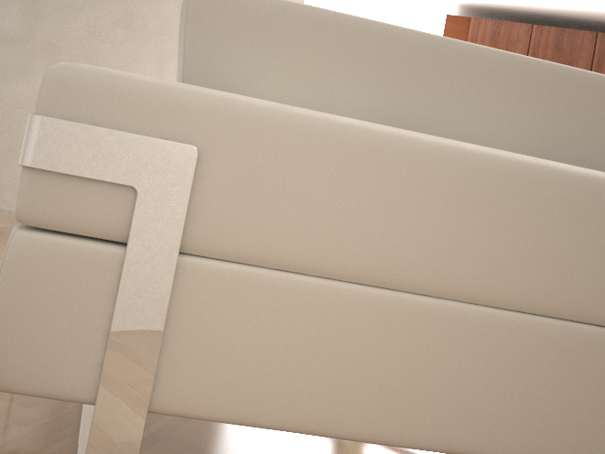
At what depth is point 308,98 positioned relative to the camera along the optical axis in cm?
113

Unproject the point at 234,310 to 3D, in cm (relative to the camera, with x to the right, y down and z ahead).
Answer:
(-8, 10, 97)

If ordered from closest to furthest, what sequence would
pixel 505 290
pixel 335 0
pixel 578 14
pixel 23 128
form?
pixel 505 290, pixel 23 128, pixel 335 0, pixel 578 14

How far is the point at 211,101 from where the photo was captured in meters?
0.95

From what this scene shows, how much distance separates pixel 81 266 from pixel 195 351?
169 millimetres

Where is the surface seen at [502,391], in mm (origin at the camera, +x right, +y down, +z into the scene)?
(254, 206, 1063)

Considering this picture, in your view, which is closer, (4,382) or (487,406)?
(4,382)

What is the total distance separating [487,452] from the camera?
1.06 meters

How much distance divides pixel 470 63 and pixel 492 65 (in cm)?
3

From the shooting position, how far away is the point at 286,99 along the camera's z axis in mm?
1122

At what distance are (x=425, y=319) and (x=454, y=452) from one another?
0.56 feet

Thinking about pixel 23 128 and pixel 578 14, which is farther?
pixel 578 14

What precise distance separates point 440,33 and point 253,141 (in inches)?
327

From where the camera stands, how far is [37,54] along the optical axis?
5.86 metres

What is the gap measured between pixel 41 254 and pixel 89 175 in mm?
105

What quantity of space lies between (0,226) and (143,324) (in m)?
4.03

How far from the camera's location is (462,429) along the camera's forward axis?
105cm

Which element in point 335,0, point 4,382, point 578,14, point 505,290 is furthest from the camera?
point 578,14

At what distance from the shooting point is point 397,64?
1.15 m

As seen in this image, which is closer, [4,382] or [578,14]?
[4,382]

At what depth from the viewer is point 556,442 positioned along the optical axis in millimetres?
1085

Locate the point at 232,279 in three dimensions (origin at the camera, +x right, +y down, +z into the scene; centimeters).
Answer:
(-9, 6, 97)

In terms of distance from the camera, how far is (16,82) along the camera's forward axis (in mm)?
5894
